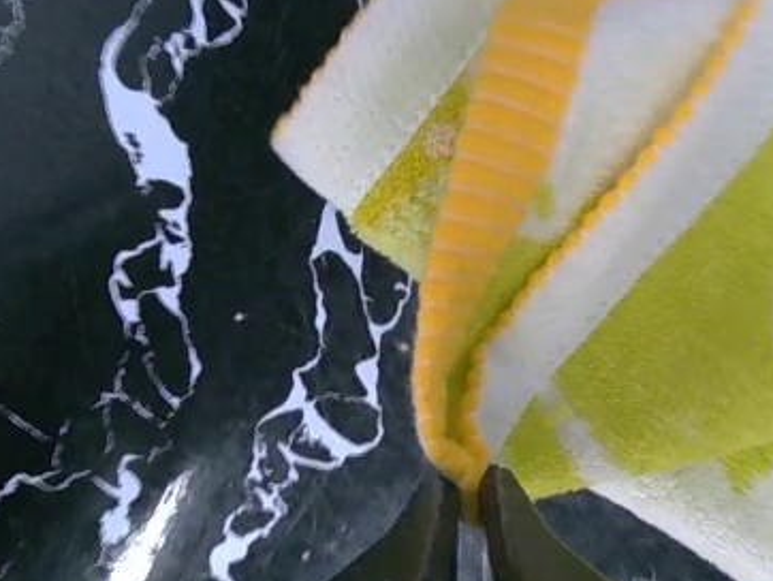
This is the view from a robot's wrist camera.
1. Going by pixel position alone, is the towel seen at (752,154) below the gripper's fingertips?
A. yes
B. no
B. no
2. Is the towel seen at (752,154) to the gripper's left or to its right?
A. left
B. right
B. right
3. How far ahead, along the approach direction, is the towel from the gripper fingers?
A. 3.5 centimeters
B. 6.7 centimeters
A. 3.5 centimeters
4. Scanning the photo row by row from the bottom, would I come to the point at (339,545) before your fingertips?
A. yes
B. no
A. yes
